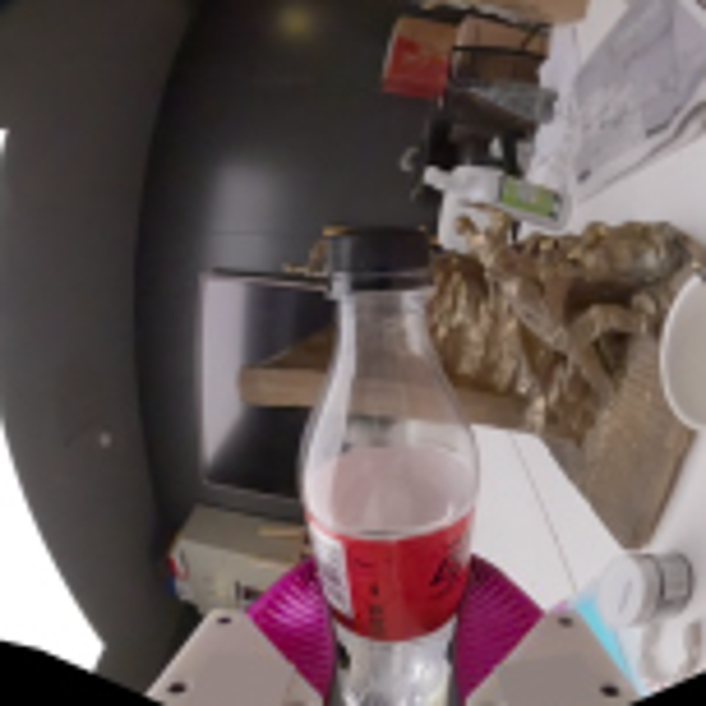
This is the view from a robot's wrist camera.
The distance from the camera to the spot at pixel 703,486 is nineteen centimetres.
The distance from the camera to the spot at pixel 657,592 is seventeen centimetres.
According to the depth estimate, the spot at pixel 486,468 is seventy-three centimetres from the camera.
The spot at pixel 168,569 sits two hundred sixty-eight centimetres from the camera.
